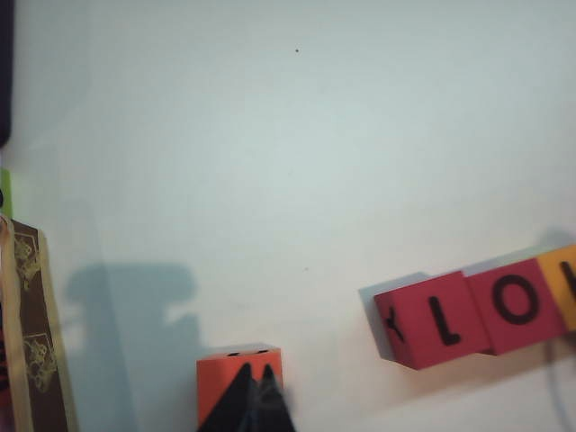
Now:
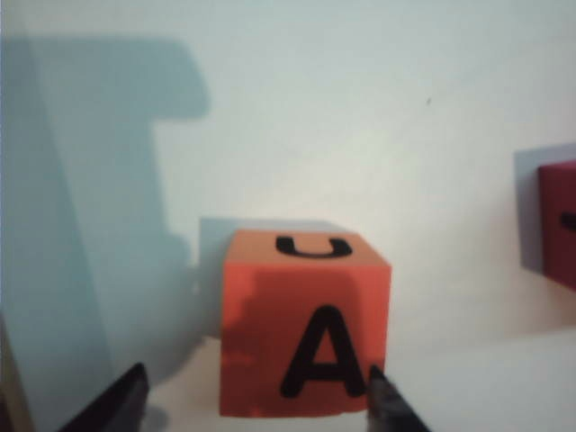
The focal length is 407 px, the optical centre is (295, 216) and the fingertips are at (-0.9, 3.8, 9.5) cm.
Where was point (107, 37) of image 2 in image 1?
[146, 263]
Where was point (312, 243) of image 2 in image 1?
[246, 352]
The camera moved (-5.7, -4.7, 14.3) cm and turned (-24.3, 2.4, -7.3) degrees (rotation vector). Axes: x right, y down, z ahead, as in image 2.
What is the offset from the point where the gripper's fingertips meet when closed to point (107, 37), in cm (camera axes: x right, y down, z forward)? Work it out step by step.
In image 1: (146, 263)
Lens distortion: small, but the point shifts too little to triangulate reliably
Depth by eye ≈ 16.0 cm
Right of the camera = (x − centre x) × depth ÷ focal length = (107 − 295) × 16.0 ÷ 407 = -7.4 cm
Down from the camera = (y − centre y) × depth ÷ focal length = (37 − 216) × 16.0 ÷ 407 = -7.0 cm
Offset = (right, down, depth) − fingertips = (-7.4, -7.0, 16.0) − (-0.9, 3.8, 9.5) = (-6.5, -10.8, 6.5) cm
Would the fingertips close on that exact spot? no
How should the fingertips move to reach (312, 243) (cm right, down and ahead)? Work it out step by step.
In image 1: (246, 352)
Lens distortion: small
Corrected for the turn = (246, 352) rotated by (24.3, -2.4, 7.3) degrees = (226, 167)
Disparity in x = 226 − 312 = -86 px
Pixels from centre = 226 − 295 = -69 px
Depth = (focal length × move right − pixels from centre × move ahead) ÷ disparity = (407 × (-5.7) − (-69) × 14.3) ÷ (-86) = (-2319.9 − (-986.7)) ÷ (-86) = -1333.2 ÷ (-86) = 15.5 cm
Right of the camera = (x − centre x) × depth ÷ focal length = (312 − 295) × 15.5 ÷ 407 = 0.6 cm
Down from the camera = (y − centre y) × depth ÷ focal length = (243 − 216) × 15.5 ÷ 407 = 1.0 cm
Offset = (right, down, depth) − fingertips = (0.6, 1.0, 15.5) − (-0.9, 3.8, 9.5) = (1.5, -2.8, 6.0) cm
Would the fingertips close on that exact spot? no
